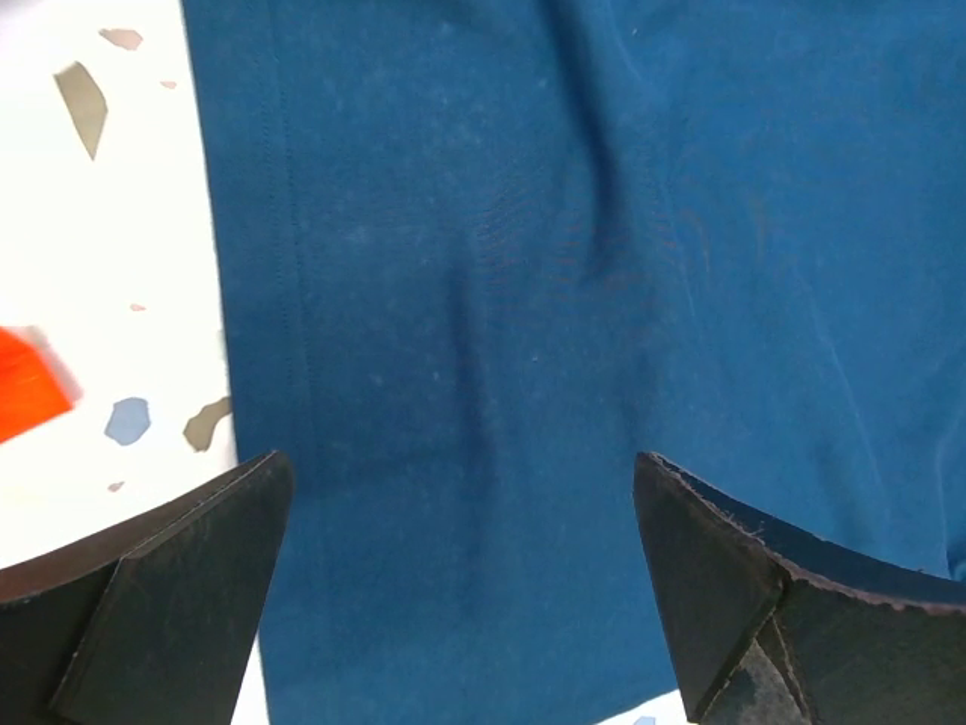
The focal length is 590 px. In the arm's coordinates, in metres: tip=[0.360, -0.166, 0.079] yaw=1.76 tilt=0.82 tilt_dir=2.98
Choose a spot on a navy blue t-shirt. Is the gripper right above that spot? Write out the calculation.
Navy blue t-shirt: pixel (541, 240)
Going straight down, the gripper lands at: (403, 421)
Error right in the image ≈ 0.052 m
Error up in the image ≈ 0.065 m
Image right, in the arm's axes = (cos(yaw), sin(yaw)) = (cos(1.76), sin(1.76)) = (-0.188, 0.982)
Image up, in the arm's axes = (-sin(yaw), cos(yaw)) = (-0.982, -0.188)
Move = error right * image right + error up * image up = 0.052 * (-0.188, 0.982) + 0.065 * (-0.982, -0.188) = (-0.074, 0.039) m
Goal = tip + move = (0.360, -0.166) + (-0.074, 0.039) = (0.286, -0.127) m
Distance to move = sqrt((-0.074)^2 + 0.039^2) = 0.084 m
Lined up (within 0.02 m)? 0.084 >= 0.02, so no
